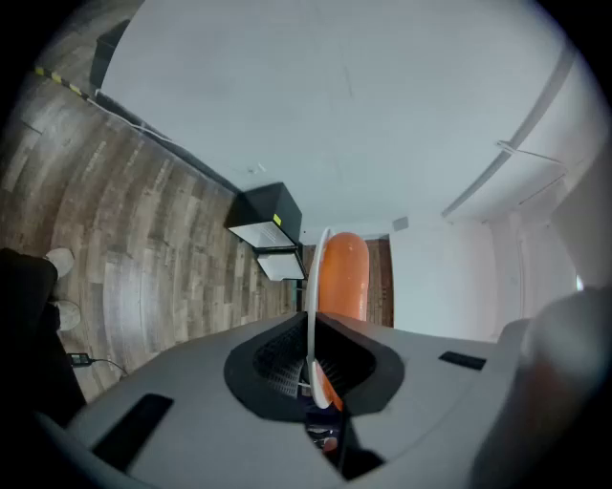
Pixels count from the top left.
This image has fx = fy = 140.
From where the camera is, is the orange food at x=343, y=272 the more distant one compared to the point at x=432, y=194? nope
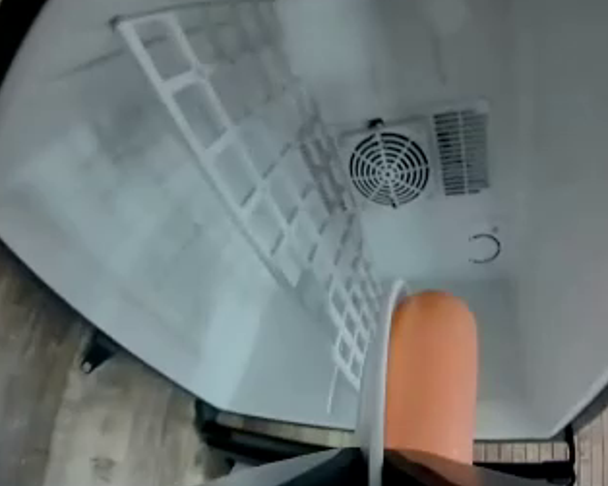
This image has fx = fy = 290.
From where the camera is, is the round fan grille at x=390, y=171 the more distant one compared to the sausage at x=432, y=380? yep
